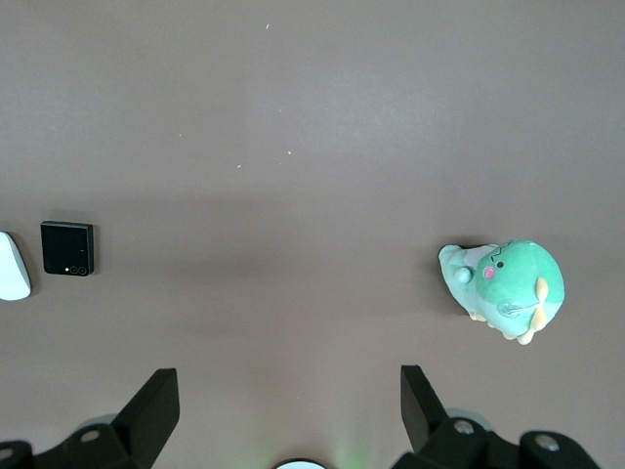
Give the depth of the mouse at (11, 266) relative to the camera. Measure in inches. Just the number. 23.4
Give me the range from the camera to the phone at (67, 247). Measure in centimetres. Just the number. 58.9
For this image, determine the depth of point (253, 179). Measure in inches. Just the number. 23.1
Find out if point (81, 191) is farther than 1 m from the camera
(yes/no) no
